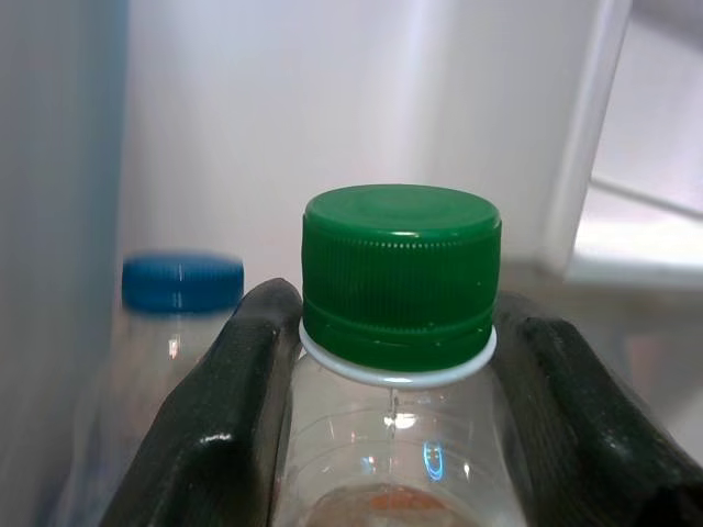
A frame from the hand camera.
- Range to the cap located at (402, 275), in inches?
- 2.3 inches
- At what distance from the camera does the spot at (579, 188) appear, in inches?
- 7.2 inches
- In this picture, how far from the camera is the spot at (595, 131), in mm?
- 178 millimetres
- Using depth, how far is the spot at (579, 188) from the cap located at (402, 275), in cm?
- 15.3 centimetres
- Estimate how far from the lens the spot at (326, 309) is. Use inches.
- 2.6 inches
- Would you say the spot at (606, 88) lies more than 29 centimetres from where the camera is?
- Nope
